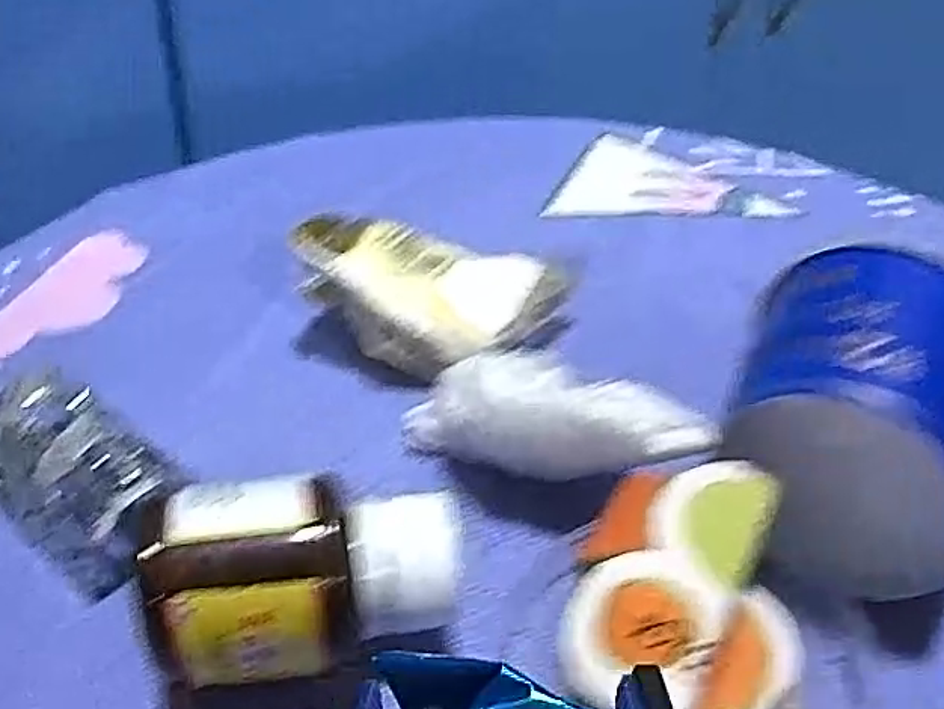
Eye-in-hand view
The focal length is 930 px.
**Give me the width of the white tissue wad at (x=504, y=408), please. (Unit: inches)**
The physical width of the white tissue wad at (x=504, y=408) comes out to 1.1 inches.

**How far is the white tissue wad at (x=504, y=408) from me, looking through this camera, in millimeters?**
Along the camera's viewing axis, the white tissue wad at (x=504, y=408) is 235 millimeters out.

